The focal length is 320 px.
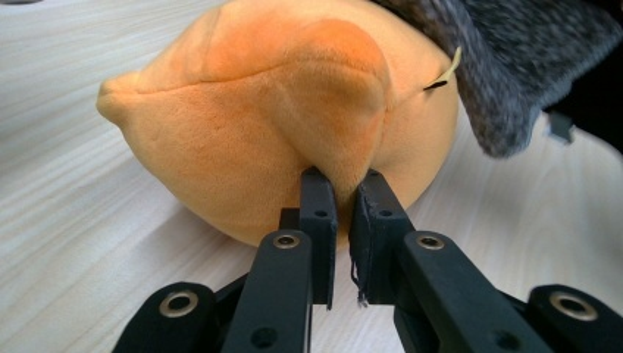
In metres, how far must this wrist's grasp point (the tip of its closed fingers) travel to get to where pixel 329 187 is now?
0.020

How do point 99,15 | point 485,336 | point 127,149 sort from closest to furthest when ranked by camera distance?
point 485,336 < point 127,149 < point 99,15

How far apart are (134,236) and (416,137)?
0.447ft

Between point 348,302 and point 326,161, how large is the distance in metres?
0.088

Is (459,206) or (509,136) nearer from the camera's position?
(509,136)

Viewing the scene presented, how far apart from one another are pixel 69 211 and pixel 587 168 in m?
0.380

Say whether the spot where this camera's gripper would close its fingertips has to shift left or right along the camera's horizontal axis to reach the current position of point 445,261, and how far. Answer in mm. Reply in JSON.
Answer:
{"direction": "right", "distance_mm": 18}

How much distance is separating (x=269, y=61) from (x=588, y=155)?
332mm

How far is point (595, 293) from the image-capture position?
0.188 m

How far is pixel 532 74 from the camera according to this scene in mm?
142

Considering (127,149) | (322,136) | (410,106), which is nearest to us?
(322,136)

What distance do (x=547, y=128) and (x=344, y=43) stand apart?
315 mm

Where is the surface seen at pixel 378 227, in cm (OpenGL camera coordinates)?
(1.6, -1.2, -7.7)

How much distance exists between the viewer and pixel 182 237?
0.520 feet

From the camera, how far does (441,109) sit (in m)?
0.131

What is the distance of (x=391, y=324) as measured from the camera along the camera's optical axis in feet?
0.495

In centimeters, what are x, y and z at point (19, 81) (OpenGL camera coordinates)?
(-18.8, 6.1, -20.4)

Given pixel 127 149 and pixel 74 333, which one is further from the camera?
pixel 127 149

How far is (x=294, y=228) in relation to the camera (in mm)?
87

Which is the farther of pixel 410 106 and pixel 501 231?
pixel 501 231

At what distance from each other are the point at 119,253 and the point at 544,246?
0.247 meters

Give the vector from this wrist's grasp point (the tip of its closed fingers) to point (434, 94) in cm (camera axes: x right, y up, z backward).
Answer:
(3.9, 4.0, -1.3)

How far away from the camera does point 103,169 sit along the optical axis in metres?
0.174

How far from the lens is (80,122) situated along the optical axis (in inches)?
7.57

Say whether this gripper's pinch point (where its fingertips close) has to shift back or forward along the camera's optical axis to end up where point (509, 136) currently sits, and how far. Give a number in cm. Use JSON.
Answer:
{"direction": "forward", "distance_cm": 2.5}

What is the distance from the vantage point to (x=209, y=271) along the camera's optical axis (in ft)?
0.493

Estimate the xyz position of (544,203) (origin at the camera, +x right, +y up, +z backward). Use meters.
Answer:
(0.171, -0.020, -0.233)
